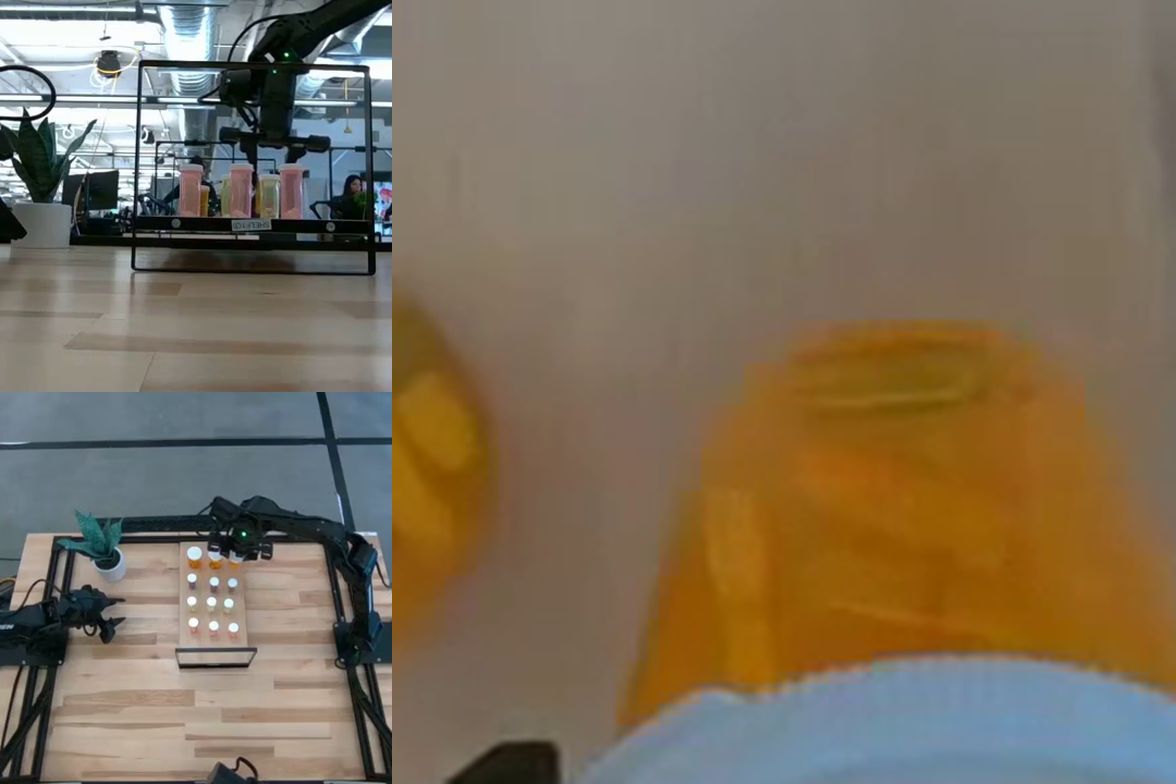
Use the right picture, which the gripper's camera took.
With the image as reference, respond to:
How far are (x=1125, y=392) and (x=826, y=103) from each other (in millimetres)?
39

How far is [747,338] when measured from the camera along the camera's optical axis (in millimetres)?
166

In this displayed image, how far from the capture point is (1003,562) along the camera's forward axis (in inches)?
3.94

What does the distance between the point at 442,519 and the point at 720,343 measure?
31 millimetres

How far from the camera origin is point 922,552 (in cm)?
10.2

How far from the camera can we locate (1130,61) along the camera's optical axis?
0.525ft

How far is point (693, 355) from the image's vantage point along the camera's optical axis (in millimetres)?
167

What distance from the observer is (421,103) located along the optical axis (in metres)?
0.164

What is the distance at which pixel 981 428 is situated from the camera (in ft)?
0.428

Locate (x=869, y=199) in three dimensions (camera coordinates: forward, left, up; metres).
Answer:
(0.163, -0.008, 0.018)

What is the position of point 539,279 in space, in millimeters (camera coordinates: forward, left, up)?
(166, 24, 10)

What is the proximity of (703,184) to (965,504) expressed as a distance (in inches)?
2.42

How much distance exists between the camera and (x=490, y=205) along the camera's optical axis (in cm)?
16.5

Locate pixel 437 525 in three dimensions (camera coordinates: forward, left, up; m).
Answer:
(0.162, 0.033, -0.013)

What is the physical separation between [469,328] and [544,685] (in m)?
0.037

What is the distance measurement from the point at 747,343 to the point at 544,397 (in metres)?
0.021

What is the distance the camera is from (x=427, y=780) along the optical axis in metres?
0.176
